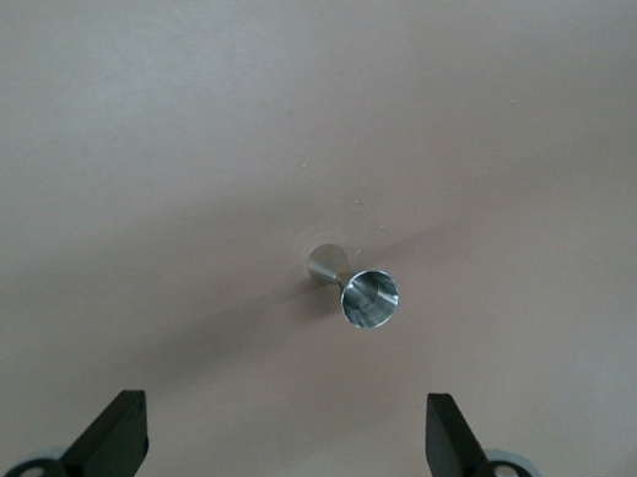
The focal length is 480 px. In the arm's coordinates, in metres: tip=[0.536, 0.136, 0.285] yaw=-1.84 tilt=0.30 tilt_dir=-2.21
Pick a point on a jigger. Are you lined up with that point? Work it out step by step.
Jigger: pixel (357, 288)
Spot straight below the gripper: (220, 231)
Offset right in the picture ≈ 0.102 m
Offset up in the picture ≈ -0.037 m
Picture right, in the arm's axes = (cos(yaw), sin(yaw)) = (cos(-1.84), sin(-1.84)) = (-0.266, -0.964)
Picture up, in the arm's axes = (-sin(yaw), cos(yaw)) = (0.964, -0.266)
Move = offset right × picture right + offset up × picture up = 0.102 × (-0.266, -0.964) + (-0.037) × (0.964, -0.266) = (-0.063, -0.088) m
Goal = tip + move = (0.536, 0.136) + (-0.063, -0.088) = (0.473, 0.048) m
Length of the move = √((-0.063)² + (-0.088)²) = 0.108 m
Lined up (within 0.02 m)? 0.108 ≥ 0.02, so no
